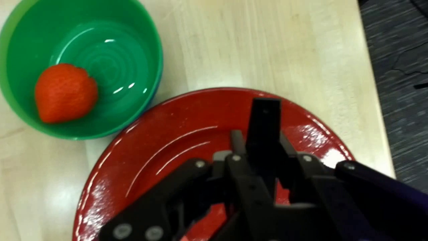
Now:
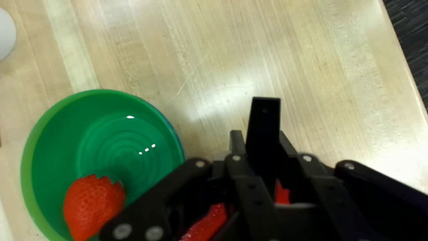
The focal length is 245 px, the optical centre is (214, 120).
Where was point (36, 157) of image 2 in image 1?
[13, 36]
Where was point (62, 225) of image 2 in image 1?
[29, 107]
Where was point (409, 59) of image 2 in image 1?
hidden
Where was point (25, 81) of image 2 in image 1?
out of view
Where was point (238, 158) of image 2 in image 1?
on the gripper
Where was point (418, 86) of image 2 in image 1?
hidden
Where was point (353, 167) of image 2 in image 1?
on the gripper
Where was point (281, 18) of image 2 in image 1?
out of view
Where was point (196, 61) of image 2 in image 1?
out of view
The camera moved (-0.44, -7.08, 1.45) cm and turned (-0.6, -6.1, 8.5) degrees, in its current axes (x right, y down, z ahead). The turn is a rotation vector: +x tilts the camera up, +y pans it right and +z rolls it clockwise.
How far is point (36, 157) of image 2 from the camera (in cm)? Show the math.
Same point in image 1: (13, 36)
Lens distortion: small
Without the rotation = (13, 36) rotated by (0.6, 6.1, -8.5) degrees = (43, 66)
Parallax in y = 66 - 157 = -91 px
Pixels from centre = 66 - 120 = -54 px
Depth = (focal length * move down - pixels from centre * move ahead) / parallax = (245 * (-7.08) - (-54) * 1.45) / (-91) = (-1734.6 - (-78.3)) / (-91) = -1656.3 / (-91) = 18.2 cm
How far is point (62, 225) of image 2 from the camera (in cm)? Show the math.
Same point in image 1: (29, 107)
Lens distortion: small
Without the rotation = (29, 107) rotated by (0.6, 6.1, -8.5) degrees = (67, 129)
Parallax in y = 129 - 225 = -96 px
Pixels from centre = 129 - 120 = 9 px
Depth = (focal length * move down - pixels from centre * move ahead) / parallax = (245 * (-7.08) - 9 * 1.45) / (-96) = (-1734.6 - 13.05) / (-96) = -1747.65 / (-96) = 18.2 cm
